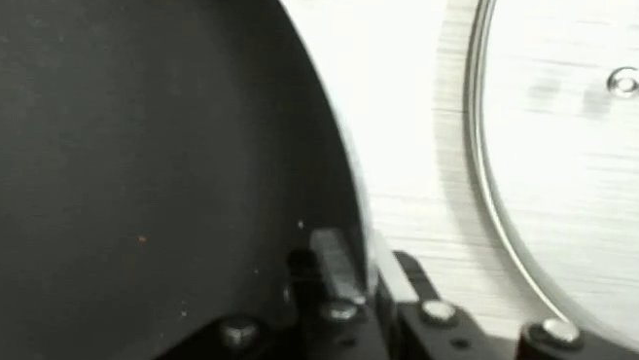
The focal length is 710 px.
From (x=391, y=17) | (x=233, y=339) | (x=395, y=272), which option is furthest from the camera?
(x=391, y=17)

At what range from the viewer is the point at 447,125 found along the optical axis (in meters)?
0.245

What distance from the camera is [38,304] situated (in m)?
0.217

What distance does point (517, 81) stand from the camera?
0.242 metres

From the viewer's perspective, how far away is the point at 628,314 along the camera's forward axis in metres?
0.275

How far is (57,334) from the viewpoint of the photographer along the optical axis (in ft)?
0.714

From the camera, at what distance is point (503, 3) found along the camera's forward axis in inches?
9.15

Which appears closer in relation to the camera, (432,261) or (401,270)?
(401,270)

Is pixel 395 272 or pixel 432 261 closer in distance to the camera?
pixel 395 272

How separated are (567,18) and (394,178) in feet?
0.236

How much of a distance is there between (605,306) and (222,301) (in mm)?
149

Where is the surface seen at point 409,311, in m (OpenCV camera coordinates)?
(0.016, 0.024, 0.134)

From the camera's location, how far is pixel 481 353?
0.394ft

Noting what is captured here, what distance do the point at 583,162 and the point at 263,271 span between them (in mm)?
123

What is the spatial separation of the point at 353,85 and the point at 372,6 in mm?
25

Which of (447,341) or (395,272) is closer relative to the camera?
(447,341)

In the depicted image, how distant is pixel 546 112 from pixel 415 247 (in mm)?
62

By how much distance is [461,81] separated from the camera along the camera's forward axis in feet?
0.787

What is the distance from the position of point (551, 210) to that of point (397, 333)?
0.456ft

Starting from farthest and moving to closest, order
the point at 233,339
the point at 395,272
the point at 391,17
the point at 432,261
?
the point at 432,261, the point at 391,17, the point at 395,272, the point at 233,339

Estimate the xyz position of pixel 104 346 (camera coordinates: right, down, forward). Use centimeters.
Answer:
(-6.7, 5.3, 21.6)

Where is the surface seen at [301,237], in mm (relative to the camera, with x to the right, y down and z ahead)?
(-5, 15, 182)

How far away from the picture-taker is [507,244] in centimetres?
25.2
